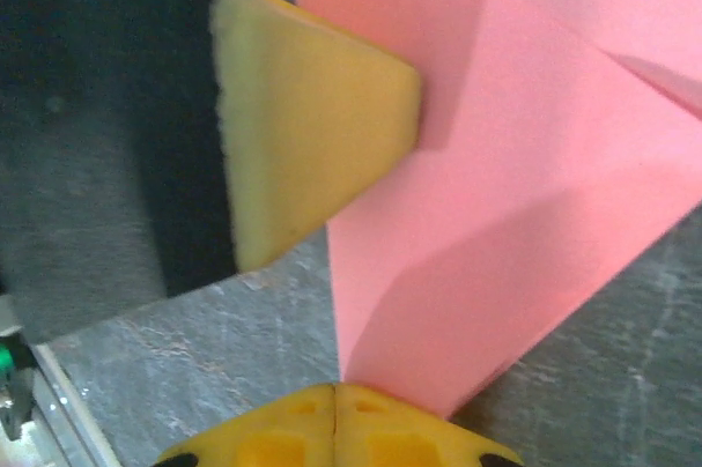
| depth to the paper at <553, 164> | 3 in. |
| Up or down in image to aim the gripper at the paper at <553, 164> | Up. |
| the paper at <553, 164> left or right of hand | Right. |
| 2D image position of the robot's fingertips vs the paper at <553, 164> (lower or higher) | Lower. |
